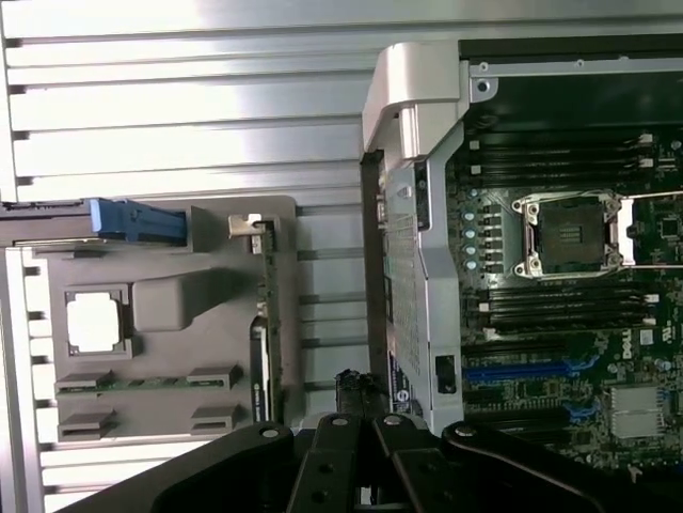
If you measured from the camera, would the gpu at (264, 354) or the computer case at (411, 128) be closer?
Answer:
the computer case
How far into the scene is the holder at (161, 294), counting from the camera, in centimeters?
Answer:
approximately 23.0cm
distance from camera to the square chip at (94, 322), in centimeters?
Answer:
approximately 35.2cm
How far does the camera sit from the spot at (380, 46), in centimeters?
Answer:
approximately 37.2cm
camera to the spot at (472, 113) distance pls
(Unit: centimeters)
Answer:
approximately 30.5cm
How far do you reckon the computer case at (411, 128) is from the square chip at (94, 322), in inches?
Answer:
approximately 12.0in
